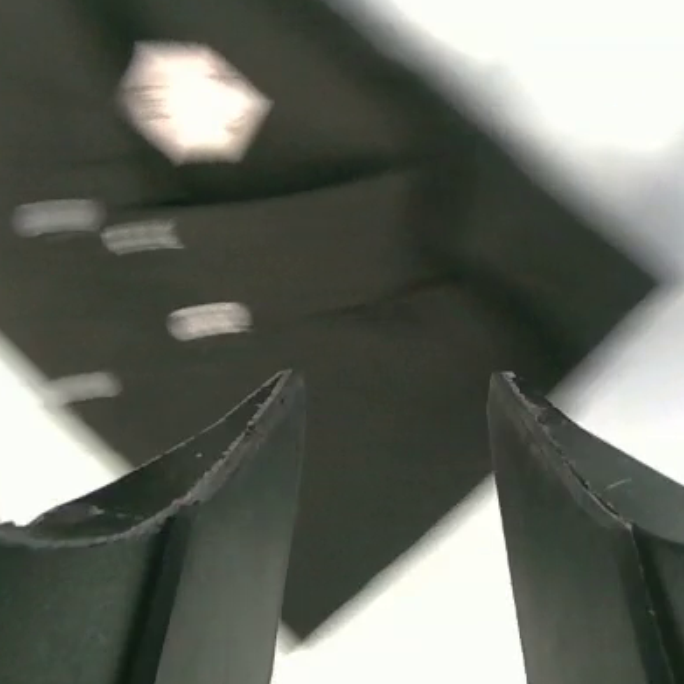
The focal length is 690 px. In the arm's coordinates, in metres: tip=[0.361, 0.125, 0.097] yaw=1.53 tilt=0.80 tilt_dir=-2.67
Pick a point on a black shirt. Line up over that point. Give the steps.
Black shirt: pixel (308, 286)
Going straight down, the gripper lands at: (511, 299)
Error right in the picture ≈ -0.073 m
Error up in the picture ≈ 0.000 m
Picture right, in the arm's axes = (cos(yaw), sin(yaw)) = (cos(1.53), sin(1.53)) = (0.041, 0.999)
Picture up, in the arm's axes = (-sin(yaw), cos(yaw)) = (-0.999, 0.041)
Move = error right × picture right + error up × picture up = -0.073 × (0.041, 0.999) + 0.000 × (-0.999, 0.041) = (-0.003, -0.073) m
Goal = tip + move = (0.361, 0.125) + (-0.003, -0.073) = (0.358, 0.052) m
Length of the move = √((-0.003)² + (-0.073)²) = 0.073 m
Already lined up (within 0.02 m)? 0.073 ≥ 0.02, so no
